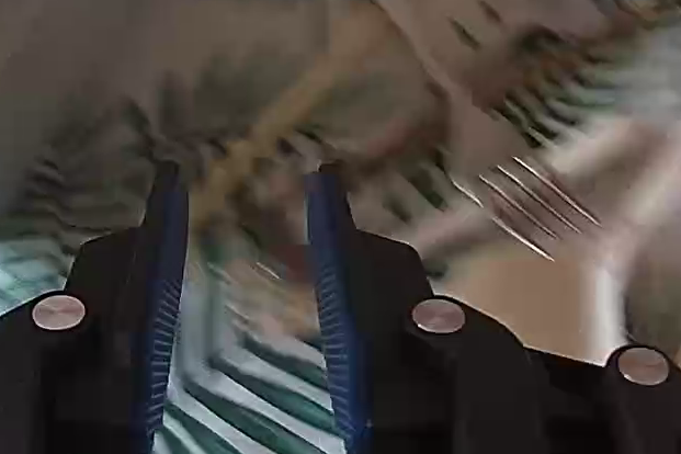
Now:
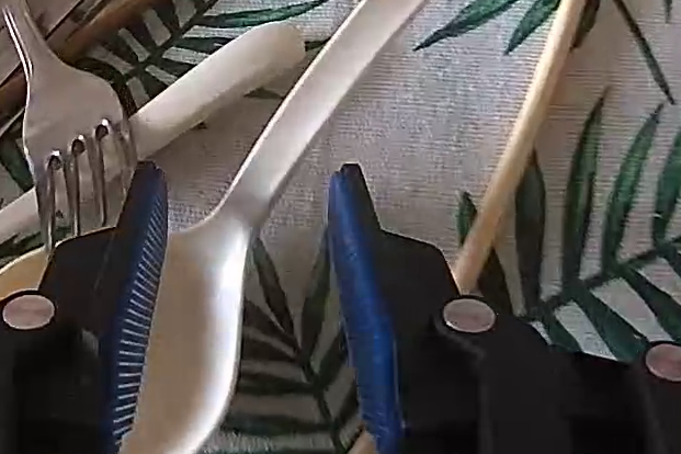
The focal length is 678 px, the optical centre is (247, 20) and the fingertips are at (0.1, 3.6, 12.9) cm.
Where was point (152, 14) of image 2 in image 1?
[524, 89]
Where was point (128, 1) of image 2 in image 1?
[511, 76]
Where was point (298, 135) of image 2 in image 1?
[644, 193]
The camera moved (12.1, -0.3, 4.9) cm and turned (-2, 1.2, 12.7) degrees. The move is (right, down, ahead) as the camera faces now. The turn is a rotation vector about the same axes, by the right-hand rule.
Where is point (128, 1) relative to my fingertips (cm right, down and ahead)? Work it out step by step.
Match in image 1: (511, 76)
Lens distortion: noticeable, but triangulation still works here
Corrected for the turn = (511, 76) rotated by (2, -1.2, -12.7) degrees = (498, -5)
Disparity in x = 498 - 128 = 370 px
Pixels from centre = 498 - 247 = 251 px
Depth = (focal length * move right - pixels from centre * move ahead) / disparity = (678 * 12.1 - 251 * 4.9) / 370 = (8203.8 - 1229.9) / 370 = 6973.9 / 370 = 18.8 cm
Right of the camera = (x - centre x) * depth / focal length = (128 - 247) * 18.8 / 678 = -3.3 cm
Down from the camera = (y - centre y) * depth / focal length = (1 - 20) * 18.8 / 678 = -0.5 cm
Offset = (right, down, depth) - fingertips = (-3.3, -0.5, 18.8) - (0.1, 3.6, 12.9) = (-3.4, -4.1, 5.9) cm
Between the fingers? no
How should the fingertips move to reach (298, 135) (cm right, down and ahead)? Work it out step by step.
Match in image 1: (644, 193)
Lens distortion: too large to triangulate
Depth by eye ~ 13.9 cm
Right of the camera = (x - centre x) * depth / focal length = (298 - 247) * 13.9 / 678 = 1.0 cm
Down from the camera = (y - centre y) * depth / focal length = (135 - 20) * 13.9 / 678 = 2.4 cm
Offset = (right, down, depth) - fingertips = (1.0, 2.4, 13.9) - (0.1, 3.6, 12.9) = (0.9, -1.2, 1.0) cm
Between the fingers? maybe
